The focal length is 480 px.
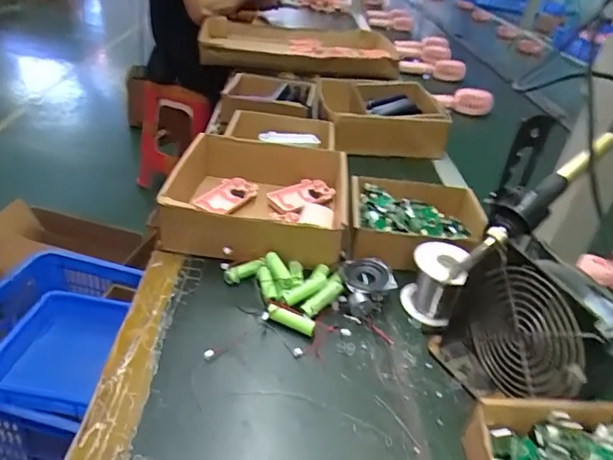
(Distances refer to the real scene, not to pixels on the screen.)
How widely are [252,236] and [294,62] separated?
791 millimetres

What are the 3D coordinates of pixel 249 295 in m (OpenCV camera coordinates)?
(-0.059, 0.068, 0.499)

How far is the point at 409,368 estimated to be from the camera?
44.7 cm

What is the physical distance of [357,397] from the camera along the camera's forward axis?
0.408 m

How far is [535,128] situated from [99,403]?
15.44 inches

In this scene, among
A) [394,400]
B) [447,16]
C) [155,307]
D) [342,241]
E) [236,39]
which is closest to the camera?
[394,400]

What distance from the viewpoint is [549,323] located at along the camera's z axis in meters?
0.380

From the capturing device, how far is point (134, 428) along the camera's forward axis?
37.0 centimetres

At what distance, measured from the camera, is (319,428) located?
0.384 meters

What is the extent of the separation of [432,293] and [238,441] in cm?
23.8

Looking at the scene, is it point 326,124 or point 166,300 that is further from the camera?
point 326,124

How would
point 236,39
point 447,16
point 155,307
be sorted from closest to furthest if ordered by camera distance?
point 155,307, point 236,39, point 447,16

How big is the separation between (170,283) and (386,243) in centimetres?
23.9

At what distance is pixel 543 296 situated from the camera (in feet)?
1.266

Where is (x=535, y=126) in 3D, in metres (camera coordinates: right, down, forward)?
(0.162, -0.073, 0.340)

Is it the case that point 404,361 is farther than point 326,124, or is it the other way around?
point 326,124

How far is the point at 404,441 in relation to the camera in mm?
382

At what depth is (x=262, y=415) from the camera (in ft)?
1.290

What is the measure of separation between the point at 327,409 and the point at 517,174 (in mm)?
241

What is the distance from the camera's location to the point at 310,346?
0.451 meters

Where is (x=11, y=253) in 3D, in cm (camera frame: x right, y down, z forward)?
(-79.9, 6.5, 130.0)

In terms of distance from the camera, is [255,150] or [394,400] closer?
[394,400]

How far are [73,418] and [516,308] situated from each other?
0.716 meters
